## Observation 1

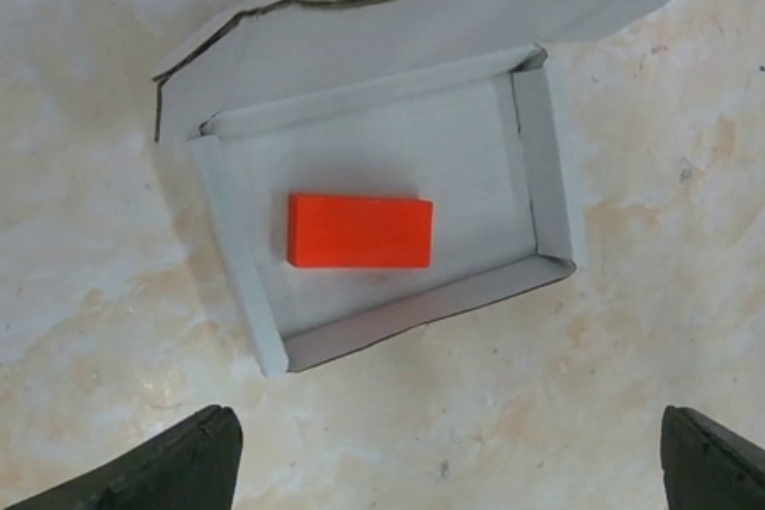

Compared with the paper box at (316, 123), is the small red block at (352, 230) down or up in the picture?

Down.

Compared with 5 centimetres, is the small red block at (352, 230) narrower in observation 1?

Yep.

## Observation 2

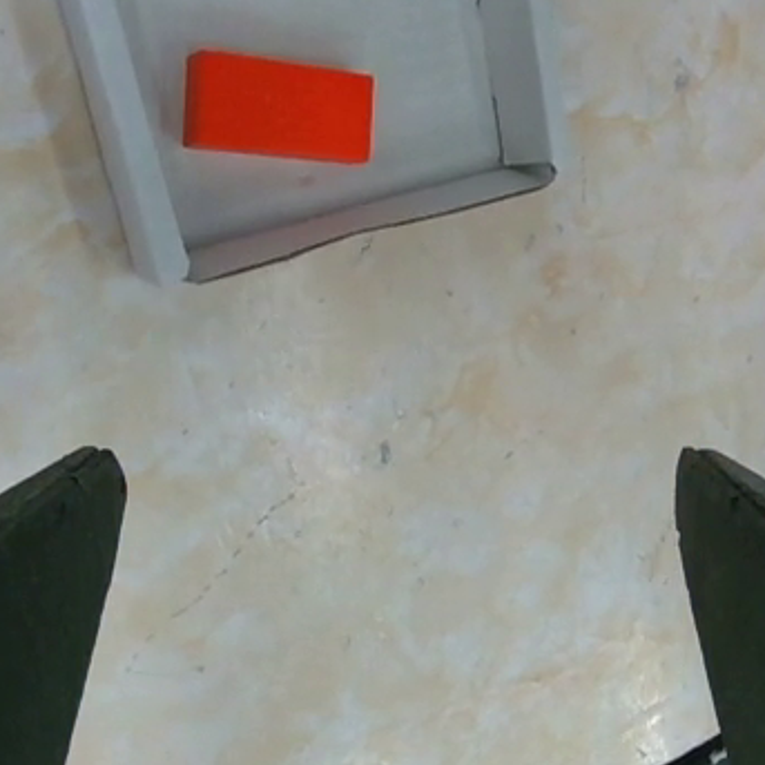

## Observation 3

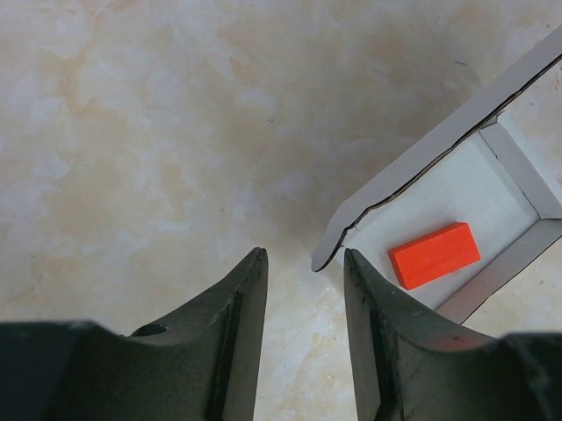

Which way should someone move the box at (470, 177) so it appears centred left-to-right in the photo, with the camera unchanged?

Left.

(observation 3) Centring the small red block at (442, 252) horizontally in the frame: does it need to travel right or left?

Left.

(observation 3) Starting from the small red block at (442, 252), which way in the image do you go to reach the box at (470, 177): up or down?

Up.

